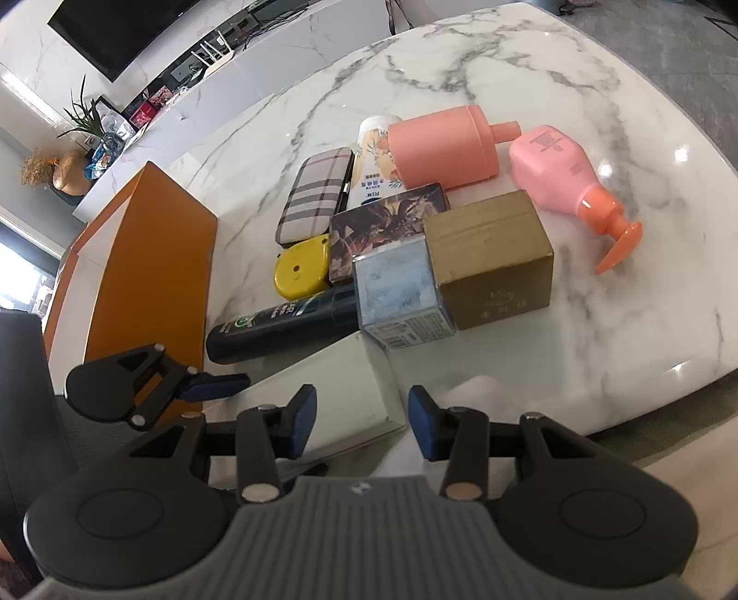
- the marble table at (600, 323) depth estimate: 16.4 centimeters.
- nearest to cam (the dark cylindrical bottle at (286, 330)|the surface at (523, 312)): The surface at (523, 312).
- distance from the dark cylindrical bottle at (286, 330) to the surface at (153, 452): 15.6 centimeters.
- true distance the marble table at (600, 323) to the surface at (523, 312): 4.8 centimeters.
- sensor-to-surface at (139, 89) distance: 142.7 centimeters.
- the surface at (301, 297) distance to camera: 24.7 centimeters.
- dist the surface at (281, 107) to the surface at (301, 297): 36.4 centimeters.
